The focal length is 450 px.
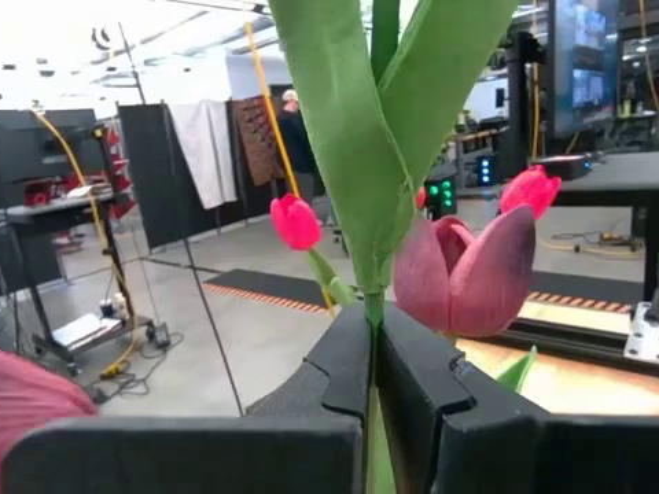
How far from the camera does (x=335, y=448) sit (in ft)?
0.11

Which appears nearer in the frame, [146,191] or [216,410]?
[216,410]

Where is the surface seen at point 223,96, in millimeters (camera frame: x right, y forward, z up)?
(-1423, 5975, 2012)

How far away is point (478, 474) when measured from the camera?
0.162 feet

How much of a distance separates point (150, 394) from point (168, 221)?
322.5 centimetres

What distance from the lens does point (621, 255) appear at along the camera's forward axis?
11.048 ft

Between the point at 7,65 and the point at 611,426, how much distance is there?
5602mm

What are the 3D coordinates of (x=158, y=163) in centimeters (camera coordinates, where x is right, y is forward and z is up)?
(-196.0, 512.0, 95.3)

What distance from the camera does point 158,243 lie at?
518.4cm

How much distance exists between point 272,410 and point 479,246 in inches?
3.95

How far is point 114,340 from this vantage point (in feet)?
9.92

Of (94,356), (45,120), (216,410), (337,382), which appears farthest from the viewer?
(94,356)

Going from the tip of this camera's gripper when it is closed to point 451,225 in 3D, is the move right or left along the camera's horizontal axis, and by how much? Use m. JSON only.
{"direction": "right", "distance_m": 0.032}

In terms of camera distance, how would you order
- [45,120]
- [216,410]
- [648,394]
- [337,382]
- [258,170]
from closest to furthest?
[337,382] < [648,394] < [216,410] < [45,120] < [258,170]

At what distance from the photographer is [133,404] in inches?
89.91

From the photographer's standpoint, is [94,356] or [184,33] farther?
[184,33]

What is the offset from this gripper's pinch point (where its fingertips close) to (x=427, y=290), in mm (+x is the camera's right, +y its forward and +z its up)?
(20, 32, 6)

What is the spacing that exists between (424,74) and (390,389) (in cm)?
6.3

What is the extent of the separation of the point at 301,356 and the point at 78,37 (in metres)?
4.35

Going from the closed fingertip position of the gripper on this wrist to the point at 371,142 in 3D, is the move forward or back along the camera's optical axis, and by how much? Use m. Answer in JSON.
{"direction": "back", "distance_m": 0.020}

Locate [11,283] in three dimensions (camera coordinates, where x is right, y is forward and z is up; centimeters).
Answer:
(-200.2, 279.5, -22.9)

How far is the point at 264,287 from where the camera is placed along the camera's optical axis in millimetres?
3793

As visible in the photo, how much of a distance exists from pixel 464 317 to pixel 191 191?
5.72 metres

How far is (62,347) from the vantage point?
268.4 cm

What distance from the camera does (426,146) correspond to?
9.5 cm

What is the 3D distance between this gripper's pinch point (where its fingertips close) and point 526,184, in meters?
0.27
